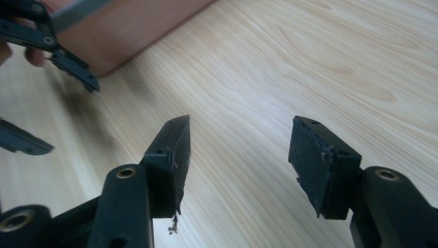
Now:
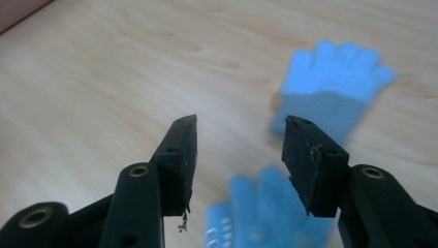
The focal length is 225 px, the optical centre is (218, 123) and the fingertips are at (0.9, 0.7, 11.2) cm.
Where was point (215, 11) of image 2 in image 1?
[408, 47]
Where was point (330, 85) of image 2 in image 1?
out of view
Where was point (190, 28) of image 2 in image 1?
[374, 66]
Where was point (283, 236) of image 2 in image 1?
out of view
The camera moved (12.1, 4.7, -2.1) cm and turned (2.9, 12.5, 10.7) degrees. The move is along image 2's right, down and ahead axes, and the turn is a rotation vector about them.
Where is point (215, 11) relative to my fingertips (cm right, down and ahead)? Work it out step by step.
Match in image 1: (408, 47)
Lens distortion: small
Without the rotation = (408, 47) rotated by (-2.9, -12.5, -10.7) degrees = (321, 44)
Disparity in x = 321 - 215 = 106 px
Pixels from centre = 321 - 218 = 103 px
Depth = (focal length * move right - pixels from centre * move ahead) / disparity = (225 * 12.1 - 103 * (-2.1)) / 106 = (2722.5 - (-216.3)) / 106 = 2938.8 / 106 = 27.7 cm
Right of the camera = (x - centre x) * depth / focal length = (215 - 218) * 27.7 / 225 = -0.4 cm
Down from the camera = (y - centre y) * depth / focal length = (11 - 123) * 27.7 / 225 = -13.8 cm
From the fingertips = (right, down, depth) - fingertips = (-0.4, -13.8, 27.7) - (0.9, 0.7, 11.2) = (-1.3, -14.5, 16.5) cm
Between the fingers? no
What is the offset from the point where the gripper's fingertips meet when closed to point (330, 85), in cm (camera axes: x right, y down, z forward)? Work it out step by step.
Match in image 1: out of view, so can't triangulate
Depth ~ 19.8 cm
Right of the camera = (x - centre x) * depth / focal length = (330 - 218) * 19.8 / 225 = 9.9 cm
Down from the camera = (y - centre y) * depth / focal length = (85 - 123) * 19.8 / 225 = -3.3 cm
From the fingertips = (right, down, depth) - fingertips = (9.9, -3.3, 19.8) - (0.9, 0.7, 11.2) = (9.0, -4.0, 8.6) cm
Between the fingers? no
